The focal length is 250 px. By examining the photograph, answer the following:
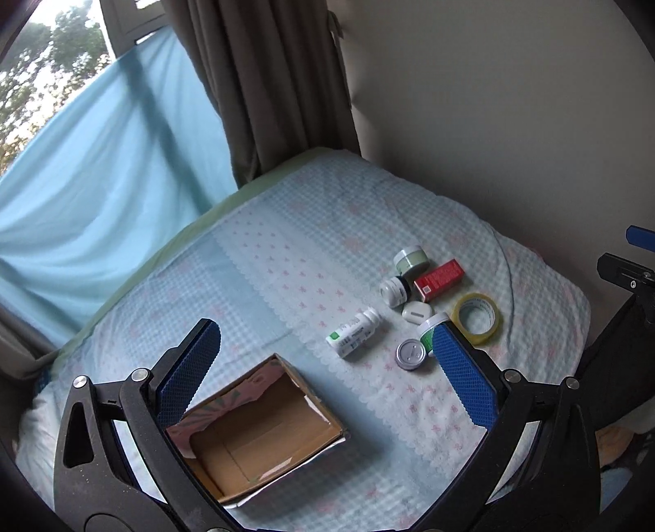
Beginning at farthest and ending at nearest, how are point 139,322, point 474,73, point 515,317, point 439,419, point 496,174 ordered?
point 496,174 > point 139,322 > point 474,73 > point 515,317 > point 439,419

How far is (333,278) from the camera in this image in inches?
21.57

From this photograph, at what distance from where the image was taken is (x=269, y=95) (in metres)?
0.681

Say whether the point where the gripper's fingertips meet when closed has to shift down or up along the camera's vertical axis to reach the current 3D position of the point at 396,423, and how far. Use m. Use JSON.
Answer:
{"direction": "down", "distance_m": 0.265}

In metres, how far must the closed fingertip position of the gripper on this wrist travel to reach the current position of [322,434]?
0.345

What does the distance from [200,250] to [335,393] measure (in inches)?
20.50

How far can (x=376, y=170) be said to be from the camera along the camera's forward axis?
2.494ft

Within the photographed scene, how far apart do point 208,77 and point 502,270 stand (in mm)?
916

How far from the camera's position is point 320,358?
452 millimetres

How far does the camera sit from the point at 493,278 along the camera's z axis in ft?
1.536

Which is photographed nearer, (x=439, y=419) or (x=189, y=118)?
(x=439, y=419)

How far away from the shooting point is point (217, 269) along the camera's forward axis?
60.8 centimetres

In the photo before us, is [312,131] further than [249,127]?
Yes

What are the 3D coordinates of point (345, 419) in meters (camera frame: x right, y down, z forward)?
(0.031, 0.299, 0.374)

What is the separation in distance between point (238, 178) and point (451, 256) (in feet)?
2.442

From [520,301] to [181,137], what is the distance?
1.124 m

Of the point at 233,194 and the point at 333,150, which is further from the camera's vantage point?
the point at 333,150

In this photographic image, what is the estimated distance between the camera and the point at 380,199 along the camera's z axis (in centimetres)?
66.3

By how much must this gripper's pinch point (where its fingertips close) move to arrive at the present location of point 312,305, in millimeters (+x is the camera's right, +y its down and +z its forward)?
(-33, 78, 387)

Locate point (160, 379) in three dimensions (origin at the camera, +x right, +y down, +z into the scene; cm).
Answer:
(-5.6, 4.4, 6.3)

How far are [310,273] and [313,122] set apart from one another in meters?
0.619

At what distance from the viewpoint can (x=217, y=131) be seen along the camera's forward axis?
2.695 feet

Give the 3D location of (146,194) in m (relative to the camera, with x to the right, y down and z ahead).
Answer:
(-0.676, -0.208, 0.748)

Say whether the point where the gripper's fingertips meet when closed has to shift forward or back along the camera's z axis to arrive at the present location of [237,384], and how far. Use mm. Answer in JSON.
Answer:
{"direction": "forward", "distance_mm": 218}

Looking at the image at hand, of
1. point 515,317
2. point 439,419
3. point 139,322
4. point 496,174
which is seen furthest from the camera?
point 496,174

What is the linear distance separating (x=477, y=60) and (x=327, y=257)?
25.06 inches

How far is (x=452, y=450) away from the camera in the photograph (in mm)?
291
